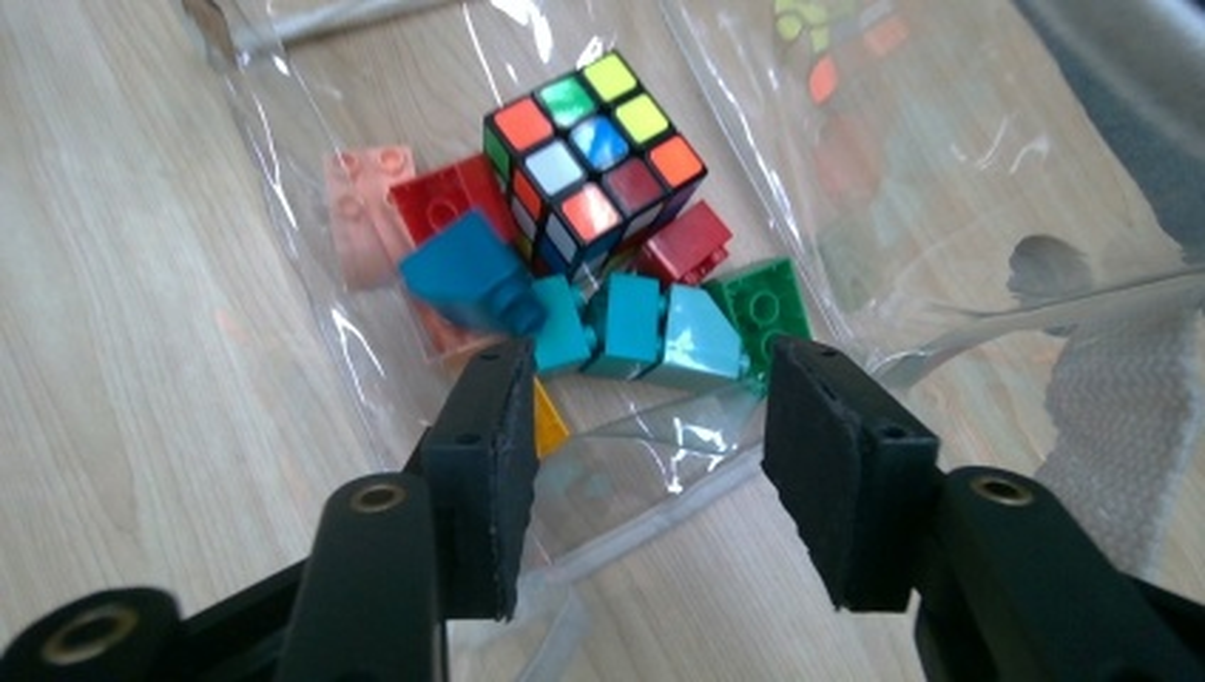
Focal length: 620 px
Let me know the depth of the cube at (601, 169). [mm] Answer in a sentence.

The distance from the camera to the cube at (601, 169) is 202 mm.

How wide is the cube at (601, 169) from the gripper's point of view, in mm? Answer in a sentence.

A gripper closing on the cube at (601, 169) needs an opening of about 60 mm.

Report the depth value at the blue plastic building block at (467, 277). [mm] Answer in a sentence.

Looking through the camera, the blue plastic building block at (467, 277) is about 194 mm away.

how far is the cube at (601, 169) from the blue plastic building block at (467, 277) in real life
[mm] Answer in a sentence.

The direct distance between the blue plastic building block at (467, 277) and the cube at (601, 169) works out to 56 mm.

